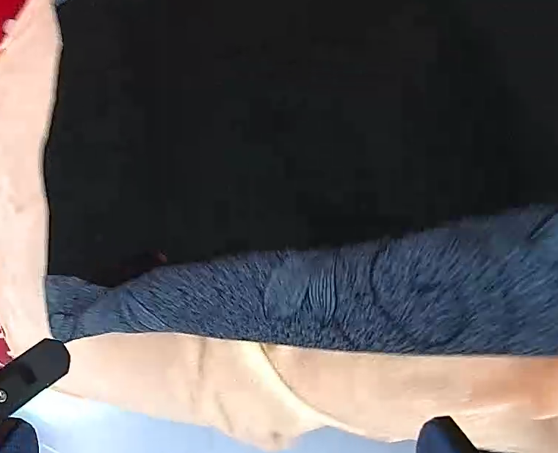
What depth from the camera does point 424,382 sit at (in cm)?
20.3

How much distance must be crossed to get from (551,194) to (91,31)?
36.3cm

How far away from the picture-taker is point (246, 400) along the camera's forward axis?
28.2 cm

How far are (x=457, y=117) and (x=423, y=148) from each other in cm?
1.9

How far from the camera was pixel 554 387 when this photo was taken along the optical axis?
15.3 centimetres

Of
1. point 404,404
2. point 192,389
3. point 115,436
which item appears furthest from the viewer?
point 115,436

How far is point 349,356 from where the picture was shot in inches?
8.90

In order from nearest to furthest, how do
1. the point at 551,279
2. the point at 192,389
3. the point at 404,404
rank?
the point at 551,279, the point at 404,404, the point at 192,389

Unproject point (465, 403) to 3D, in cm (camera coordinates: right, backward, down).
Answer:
(8.9, -19.0, 7.8)

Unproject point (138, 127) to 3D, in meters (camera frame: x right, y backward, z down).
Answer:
(-0.094, -0.299, -0.070)

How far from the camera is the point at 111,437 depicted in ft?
4.172

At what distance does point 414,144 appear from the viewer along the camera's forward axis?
0.570 ft

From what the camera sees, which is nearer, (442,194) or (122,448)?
(442,194)

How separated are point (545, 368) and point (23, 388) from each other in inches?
8.89

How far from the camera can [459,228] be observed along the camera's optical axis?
6.33 inches

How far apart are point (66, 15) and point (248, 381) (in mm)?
370

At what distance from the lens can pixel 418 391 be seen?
20.5 centimetres

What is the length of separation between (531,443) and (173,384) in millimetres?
253

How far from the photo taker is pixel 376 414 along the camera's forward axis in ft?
0.743

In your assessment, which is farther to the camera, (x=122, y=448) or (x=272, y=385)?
(x=122, y=448)

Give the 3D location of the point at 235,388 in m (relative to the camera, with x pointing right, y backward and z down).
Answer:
(-0.028, -0.286, 0.106)

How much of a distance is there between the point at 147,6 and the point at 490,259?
0.940 ft

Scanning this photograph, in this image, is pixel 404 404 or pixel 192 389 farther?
pixel 192 389
